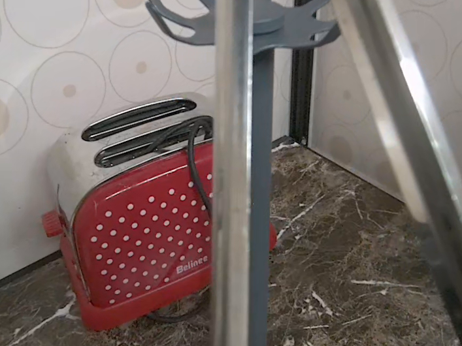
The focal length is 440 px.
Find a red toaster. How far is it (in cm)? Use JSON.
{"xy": [129, 220], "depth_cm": 47.6}
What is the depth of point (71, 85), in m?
0.610
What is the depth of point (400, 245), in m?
0.625
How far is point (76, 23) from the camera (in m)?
0.578
